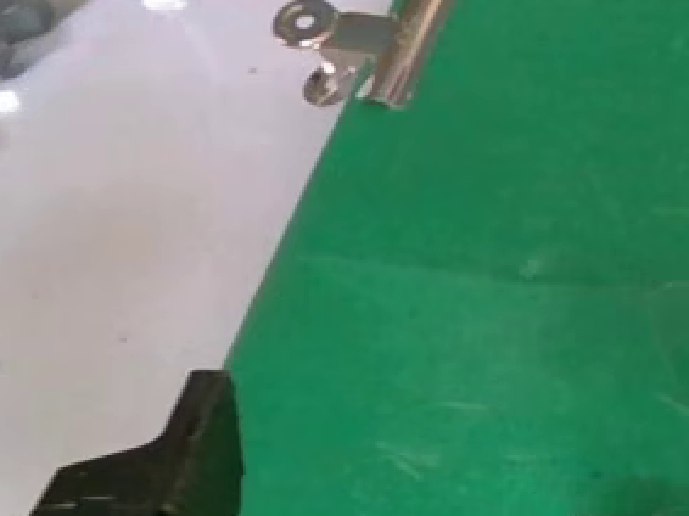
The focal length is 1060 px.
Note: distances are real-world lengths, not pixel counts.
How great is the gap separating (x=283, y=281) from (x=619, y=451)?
125mm

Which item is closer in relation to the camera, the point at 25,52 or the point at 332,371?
the point at 332,371

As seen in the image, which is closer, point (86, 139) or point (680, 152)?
point (680, 152)

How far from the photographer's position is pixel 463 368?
29.8 centimetres

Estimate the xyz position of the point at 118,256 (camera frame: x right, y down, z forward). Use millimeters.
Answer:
(-113, 1, 551)

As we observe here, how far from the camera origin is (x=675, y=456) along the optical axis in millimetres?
260

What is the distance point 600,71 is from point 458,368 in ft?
0.414

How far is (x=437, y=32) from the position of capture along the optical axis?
1.315 feet

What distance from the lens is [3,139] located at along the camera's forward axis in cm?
65.0

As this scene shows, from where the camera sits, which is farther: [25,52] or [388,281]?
[25,52]

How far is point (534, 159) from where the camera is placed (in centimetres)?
34.3

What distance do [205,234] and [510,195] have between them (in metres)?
0.237

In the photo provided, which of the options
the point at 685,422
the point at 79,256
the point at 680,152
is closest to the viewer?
the point at 685,422

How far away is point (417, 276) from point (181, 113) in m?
0.318

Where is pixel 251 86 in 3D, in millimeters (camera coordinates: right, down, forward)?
(-50, -94, 607)

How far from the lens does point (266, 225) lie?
1.739 feet

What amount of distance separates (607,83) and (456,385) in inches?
4.99

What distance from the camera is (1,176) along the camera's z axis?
0.628m

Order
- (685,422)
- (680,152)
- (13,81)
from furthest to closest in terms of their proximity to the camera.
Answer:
(13,81) > (680,152) > (685,422)

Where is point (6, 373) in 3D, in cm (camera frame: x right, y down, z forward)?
(-16.2, 5.7, 52.4)

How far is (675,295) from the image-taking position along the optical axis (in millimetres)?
292

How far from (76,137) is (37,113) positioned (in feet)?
0.144

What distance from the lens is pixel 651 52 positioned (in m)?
0.360
